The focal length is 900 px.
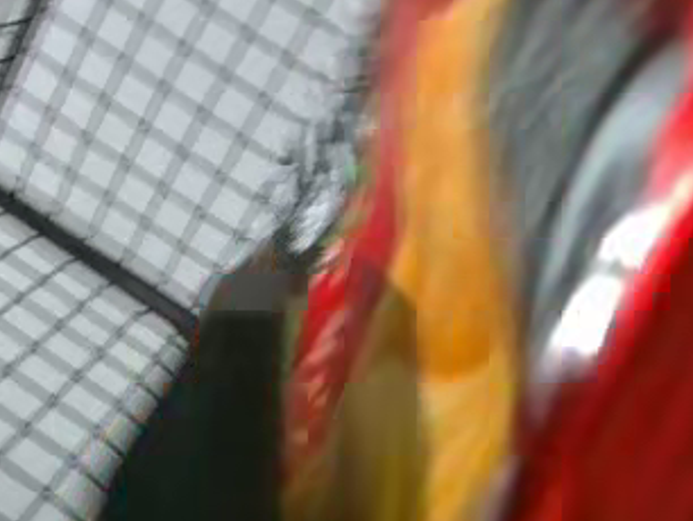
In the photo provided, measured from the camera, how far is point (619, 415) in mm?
55

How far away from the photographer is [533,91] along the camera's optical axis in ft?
0.204

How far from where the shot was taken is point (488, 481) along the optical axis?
6.0 cm

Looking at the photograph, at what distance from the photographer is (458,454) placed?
0.063 m

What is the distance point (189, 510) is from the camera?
0.214ft

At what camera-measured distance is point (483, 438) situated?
0.199 ft

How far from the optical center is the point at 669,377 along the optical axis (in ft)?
0.179

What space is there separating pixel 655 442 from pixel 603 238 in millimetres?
12

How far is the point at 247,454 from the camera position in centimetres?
6.9

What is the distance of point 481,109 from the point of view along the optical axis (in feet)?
0.222

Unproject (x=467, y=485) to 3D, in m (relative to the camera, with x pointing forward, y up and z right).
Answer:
(0.061, -0.015, 0.008)

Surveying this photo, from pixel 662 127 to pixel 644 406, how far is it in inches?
0.65

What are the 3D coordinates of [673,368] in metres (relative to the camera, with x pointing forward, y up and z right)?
(0.055, -0.006, 0.019)

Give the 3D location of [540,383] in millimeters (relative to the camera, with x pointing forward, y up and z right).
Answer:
(58, -8, 12)
